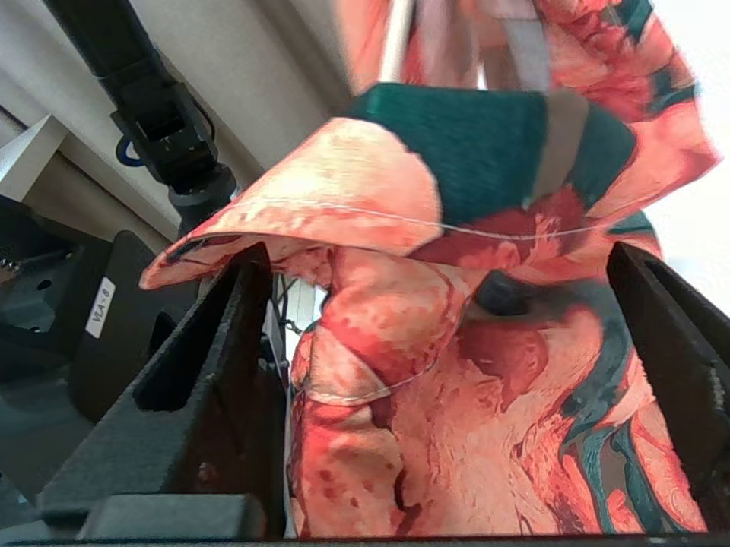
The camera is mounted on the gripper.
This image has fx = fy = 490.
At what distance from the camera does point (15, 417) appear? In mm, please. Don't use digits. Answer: Two hundred seventy-five millimetres
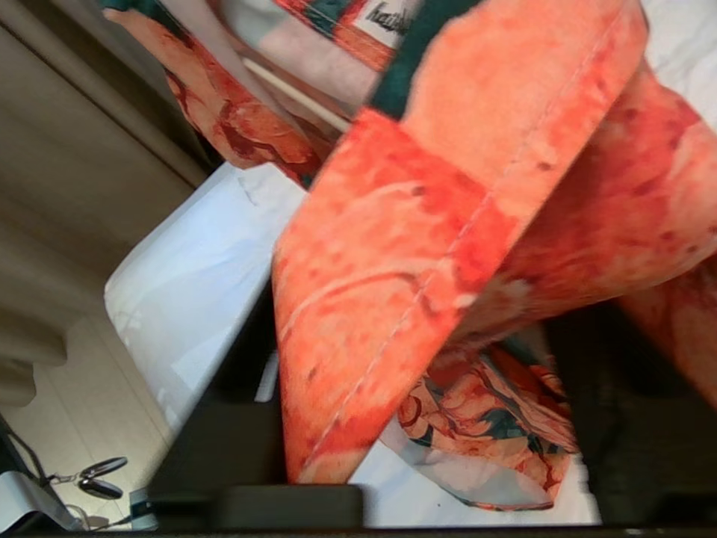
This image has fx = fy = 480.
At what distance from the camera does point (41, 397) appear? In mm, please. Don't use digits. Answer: One thousand six hundred eleven millimetres
